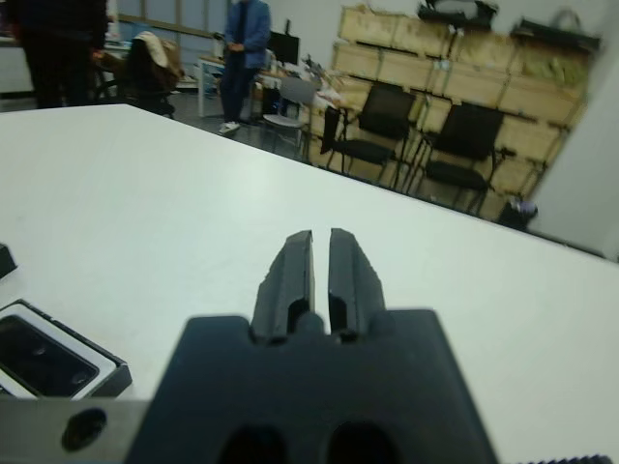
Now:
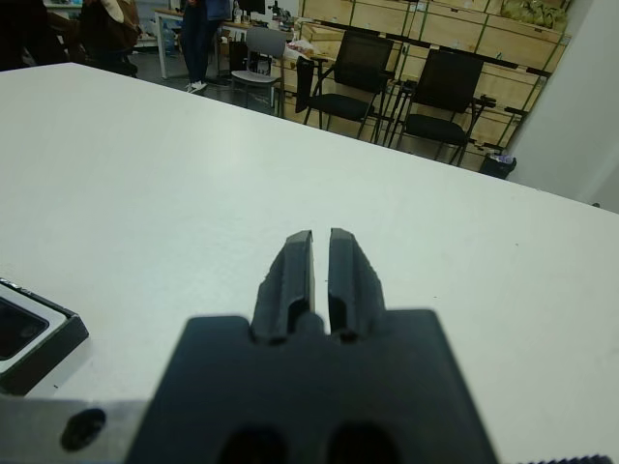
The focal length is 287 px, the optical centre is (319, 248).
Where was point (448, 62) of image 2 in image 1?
[469, 115]
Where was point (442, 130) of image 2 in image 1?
[462, 176]
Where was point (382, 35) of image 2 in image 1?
[406, 89]
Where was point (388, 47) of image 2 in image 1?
[411, 100]
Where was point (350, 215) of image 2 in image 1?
[380, 268]
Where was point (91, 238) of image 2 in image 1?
[138, 280]
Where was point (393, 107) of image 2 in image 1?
[414, 153]
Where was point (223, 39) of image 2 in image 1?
[258, 85]
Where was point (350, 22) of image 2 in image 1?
[377, 77]
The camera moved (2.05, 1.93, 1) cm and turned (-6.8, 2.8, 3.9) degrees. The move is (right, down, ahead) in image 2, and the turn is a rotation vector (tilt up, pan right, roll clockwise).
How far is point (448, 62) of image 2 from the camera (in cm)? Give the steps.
Same point in image 1: (469, 115)
Lens distortion: small
Corrected for the turn = (469, 115) rotated by (6.8, -2.8, -3.9) degrees = (450, 65)
Shift in y = 65 - 62 = 3 px, too small to triangulate
Depth by eye ≈ 216.4 cm
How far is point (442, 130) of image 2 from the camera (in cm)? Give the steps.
Same point in image 1: (462, 176)
Lens distortion: small
Corrected for the turn = (462, 176) rotated by (6.8, -2.8, -3.9) degrees = (444, 131)
Shift in x = 444 - 442 = 2 px, too small to triangulate
Depth by eye ≈ 214.3 cm
